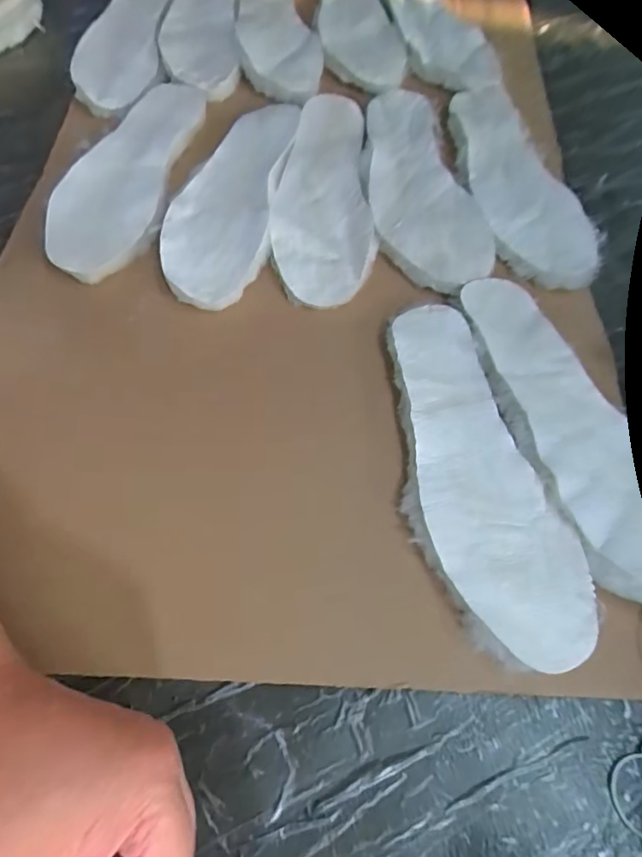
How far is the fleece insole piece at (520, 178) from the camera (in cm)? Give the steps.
Opposite edges: (456, 92), (576, 290)
True size ≈ 21.5 cm
Size in the image = √((576 − 456)² + (290 − 92)²) = 232 px
Focal length ≈ 490 px
Depth = focal length × true size / size in the image = 490 × 21.5 / 232 = 45.4 cm
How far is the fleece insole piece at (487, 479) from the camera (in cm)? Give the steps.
Opposite edges: (392, 321), (570, 671)
True size ≈ 26.1 cm
Size in the image = √((570 − 392)² + (671 − 321)²) = 393 px
Depth = focal length × true size / size in the image = 490 × 26.1 / 393 = 32.5 cm
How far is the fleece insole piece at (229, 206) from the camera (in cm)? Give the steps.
Opposite edges: (251, 112), (206, 310)
True size ≈ 18.0 cm
Size in the image = √((251 − 206)² + (310 − 112)²) = 203 px
Depth = focal length × true size / size in the image = 490 × 18.0 / 203 = 43.4 cm
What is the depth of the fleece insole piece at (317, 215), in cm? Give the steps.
Opposite edges: (310, 99), (333, 308)
True size ≈ 19.0 cm
Size in the image = √((333 − 310)² + (308 − 99)²) = 210 px
Depth = focal length × true size / size in the image = 490 × 19.0 / 210 = 44.3 cm
